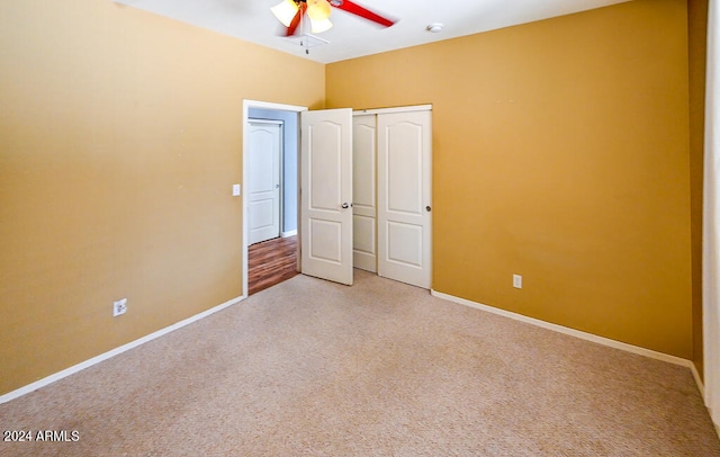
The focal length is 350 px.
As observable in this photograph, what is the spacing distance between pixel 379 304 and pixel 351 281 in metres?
0.62

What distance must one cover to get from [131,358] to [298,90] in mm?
3226

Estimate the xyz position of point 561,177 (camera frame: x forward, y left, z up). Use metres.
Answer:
(3.00, -1.72, 0.44)

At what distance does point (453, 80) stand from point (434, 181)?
3.38 ft

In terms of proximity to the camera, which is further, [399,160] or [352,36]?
[399,160]

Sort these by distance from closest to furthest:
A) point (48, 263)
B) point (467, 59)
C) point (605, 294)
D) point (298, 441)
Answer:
1. point (298, 441)
2. point (48, 263)
3. point (605, 294)
4. point (467, 59)

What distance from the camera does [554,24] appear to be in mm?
2949

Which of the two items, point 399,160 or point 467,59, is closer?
point 467,59

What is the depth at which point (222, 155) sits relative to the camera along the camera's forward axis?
137 inches

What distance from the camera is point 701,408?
6.94ft

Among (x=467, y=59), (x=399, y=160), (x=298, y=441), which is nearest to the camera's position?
(x=298, y=441)

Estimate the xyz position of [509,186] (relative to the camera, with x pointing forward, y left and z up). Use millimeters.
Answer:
(3295, -1393, 394)

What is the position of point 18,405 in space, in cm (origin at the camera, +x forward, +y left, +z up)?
(217, 210, -109)

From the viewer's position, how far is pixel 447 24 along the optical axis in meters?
3.16

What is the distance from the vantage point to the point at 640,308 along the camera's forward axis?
2.74 m

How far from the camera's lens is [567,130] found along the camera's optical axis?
116 inches

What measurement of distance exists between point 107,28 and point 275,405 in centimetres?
290

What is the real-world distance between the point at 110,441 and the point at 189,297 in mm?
1542

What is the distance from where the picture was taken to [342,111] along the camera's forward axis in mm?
4008

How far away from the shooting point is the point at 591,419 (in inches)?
80.7

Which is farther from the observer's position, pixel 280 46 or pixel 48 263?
pixel 280 46

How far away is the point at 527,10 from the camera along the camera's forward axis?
2.83 meters

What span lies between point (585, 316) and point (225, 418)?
2.88 metres
